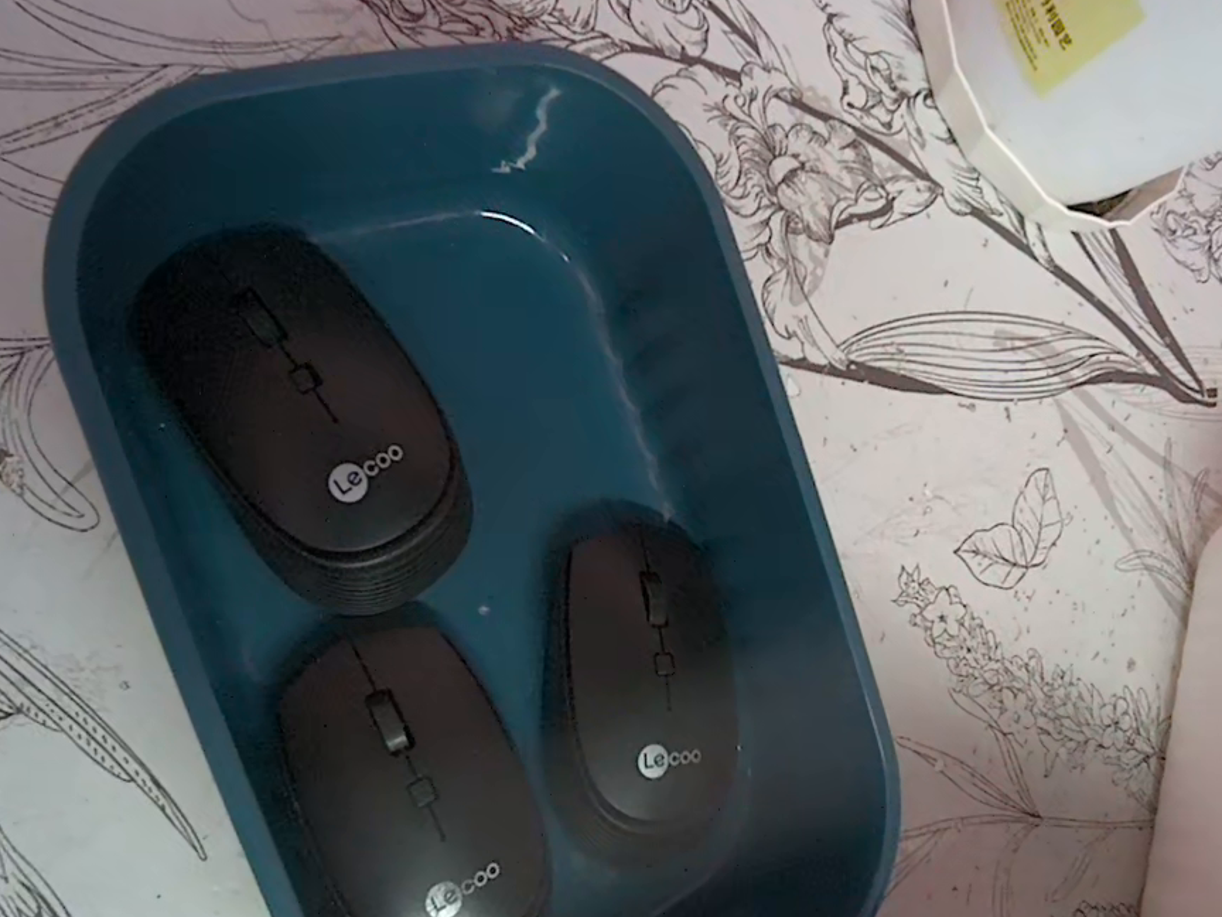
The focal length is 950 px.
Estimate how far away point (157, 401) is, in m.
0.248
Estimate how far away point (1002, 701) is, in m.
0.391
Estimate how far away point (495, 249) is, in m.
0.297
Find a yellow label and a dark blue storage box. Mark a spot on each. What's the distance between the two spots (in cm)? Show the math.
Yellow label: pixel (1069, 7), depth ≈ 33.6 cm
Dark blue storage box: pixel (494, 179), depth ≈ 28.6 cm
Gap in the image plane ≈ 20.7 cm
Depth gap = 33.6 − 28.6 = 5.0 cm
Straight-line distance = √(gap in the image plane² + depth gap²) = √(20.7² + 5.0²) = 21.3 cm
